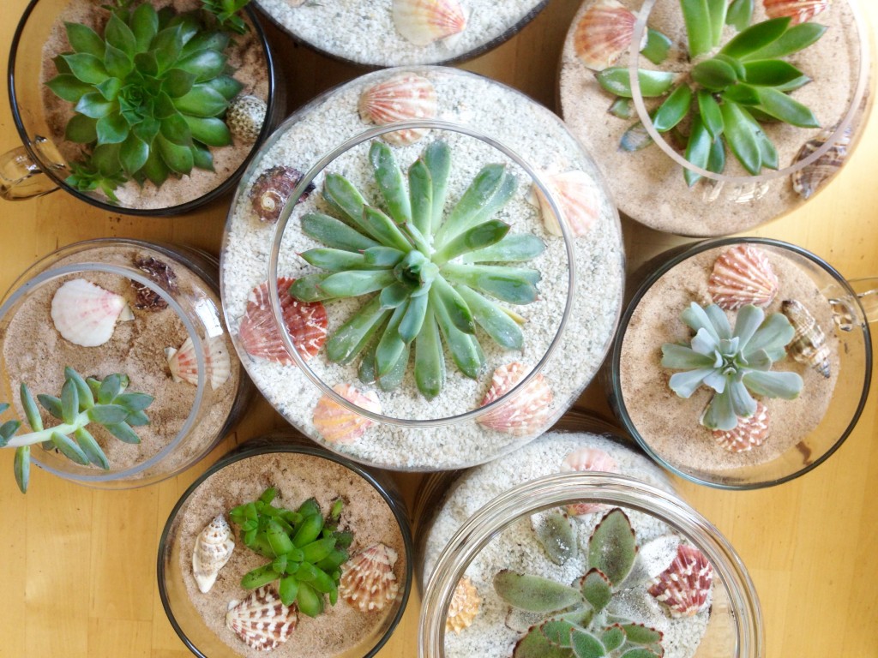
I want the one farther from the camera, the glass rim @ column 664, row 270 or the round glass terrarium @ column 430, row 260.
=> The glass rim.
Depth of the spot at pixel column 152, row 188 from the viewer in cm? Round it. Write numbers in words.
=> Forty-two centimetres.
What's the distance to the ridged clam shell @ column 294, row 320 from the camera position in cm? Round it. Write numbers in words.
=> Thirty-seven centimetres.
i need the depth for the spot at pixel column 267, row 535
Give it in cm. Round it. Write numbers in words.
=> Forty-two centimetres.
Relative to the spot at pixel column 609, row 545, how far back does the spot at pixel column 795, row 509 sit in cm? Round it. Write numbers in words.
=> Ten centimetres.
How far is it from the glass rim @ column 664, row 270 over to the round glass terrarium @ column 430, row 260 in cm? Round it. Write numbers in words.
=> Twelve centimetres.
